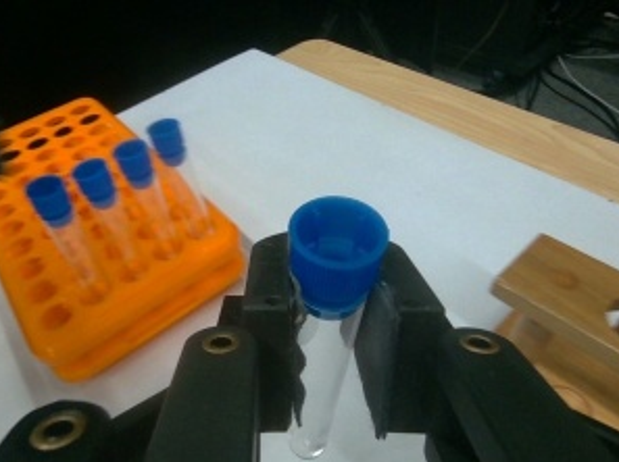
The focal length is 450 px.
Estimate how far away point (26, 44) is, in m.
0.88
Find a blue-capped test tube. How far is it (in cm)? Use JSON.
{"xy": [163, 130], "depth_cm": 21.7}
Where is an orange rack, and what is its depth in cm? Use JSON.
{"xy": [82, 334], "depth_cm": 22.4}
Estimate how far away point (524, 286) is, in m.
0.17
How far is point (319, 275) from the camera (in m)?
0.07
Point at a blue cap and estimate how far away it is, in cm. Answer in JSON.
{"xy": [46, 194], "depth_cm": 18.6}
